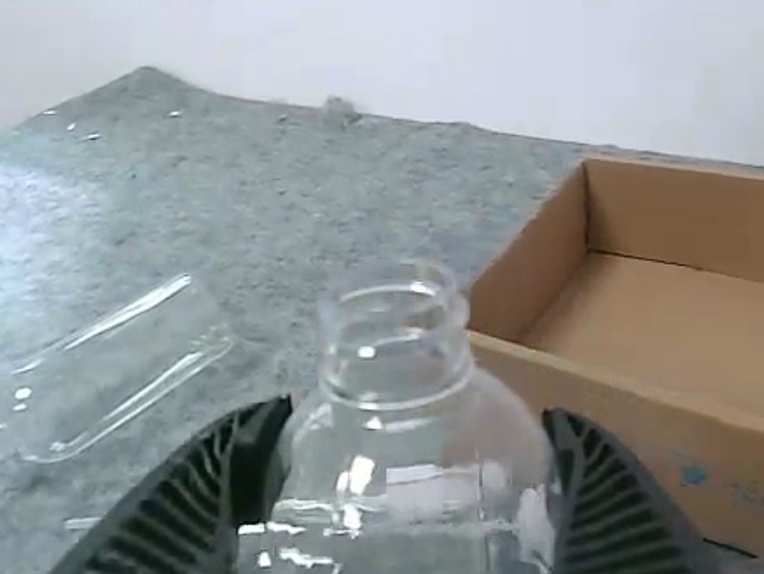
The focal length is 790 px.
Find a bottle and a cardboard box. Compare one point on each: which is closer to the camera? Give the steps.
Bottle: at (411, 532), depth ≈ 10.8 cm
Cardboard box: at (742, 322), depth ≈ 33.4 cm
Depths: 10.8 < 33.4
Answer: bottle
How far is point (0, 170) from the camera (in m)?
0.597
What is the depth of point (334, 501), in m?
0.110
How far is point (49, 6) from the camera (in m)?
0.769
